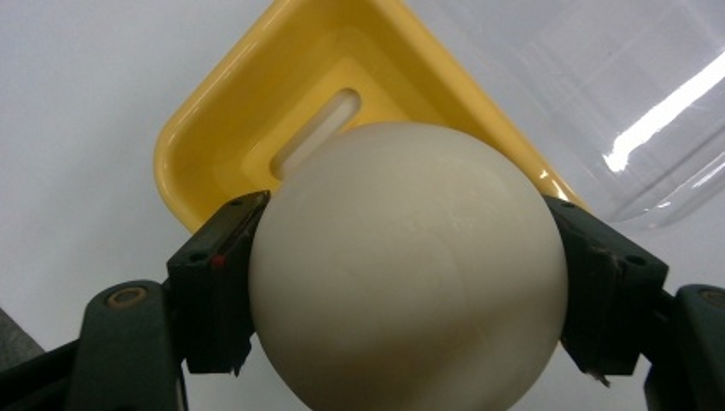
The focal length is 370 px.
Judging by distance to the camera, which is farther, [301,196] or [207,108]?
[207,108]

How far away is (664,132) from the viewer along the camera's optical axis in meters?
0.130

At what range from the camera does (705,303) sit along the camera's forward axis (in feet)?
0.199

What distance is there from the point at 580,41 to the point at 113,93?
0.179 m

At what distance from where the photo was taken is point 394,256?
68mm

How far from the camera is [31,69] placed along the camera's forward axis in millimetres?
153

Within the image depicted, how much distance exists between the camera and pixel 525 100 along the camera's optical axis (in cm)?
13.3

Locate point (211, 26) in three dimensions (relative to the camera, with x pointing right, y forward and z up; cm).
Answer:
(-5.8, 14.2, 6.9)

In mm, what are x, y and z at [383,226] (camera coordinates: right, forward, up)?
(4, 68, -4)

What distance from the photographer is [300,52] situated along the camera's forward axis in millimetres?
117

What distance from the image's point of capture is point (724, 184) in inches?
5.13

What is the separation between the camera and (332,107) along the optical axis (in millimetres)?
131

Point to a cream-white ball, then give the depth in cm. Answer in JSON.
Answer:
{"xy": [407, 271], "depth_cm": 6.8}

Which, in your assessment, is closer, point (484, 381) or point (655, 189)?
point (484, 381)

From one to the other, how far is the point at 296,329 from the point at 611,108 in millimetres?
130

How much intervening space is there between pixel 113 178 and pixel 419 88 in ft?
0.432

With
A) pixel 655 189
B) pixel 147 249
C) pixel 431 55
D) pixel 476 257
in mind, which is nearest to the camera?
pixel 476 257

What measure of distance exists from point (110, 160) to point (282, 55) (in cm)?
9.5

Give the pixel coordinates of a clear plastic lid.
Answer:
[631,95]

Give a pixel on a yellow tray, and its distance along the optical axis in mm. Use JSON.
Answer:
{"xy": [231, 110], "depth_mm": 118}
